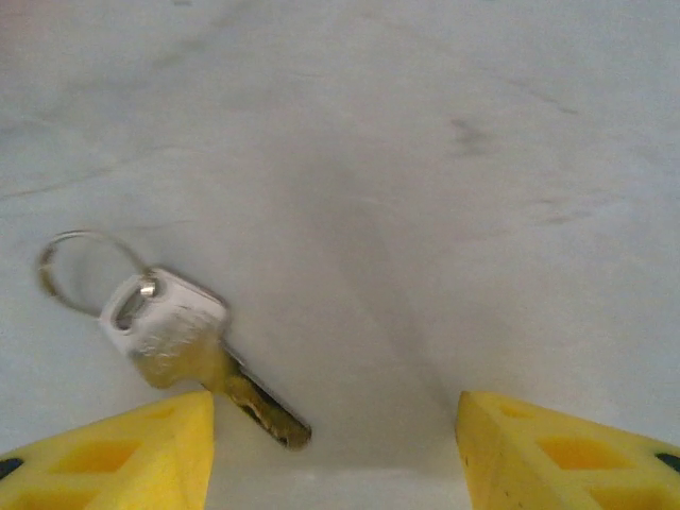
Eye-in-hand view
<question>How far away from the viewer does the surface at (245, 134) sit? Roughly is fine. Tell me briefly.</question>
<answer>87 millimeters, roughly.</answer>
<question>How far is the surface at (75, 233) from me, looking through this camera? Roughly is fine. Answer in a sentence.</question>
<answer>It's 89 millimeters away.</answer>
<question>I need the actual distance from the surface at (99, 327) to the surface at (100, 156), not the on-screen one. Roughly is fine. Answer in a sentence.</question>
<answer>That's roughly 37 millimeters.</answer>
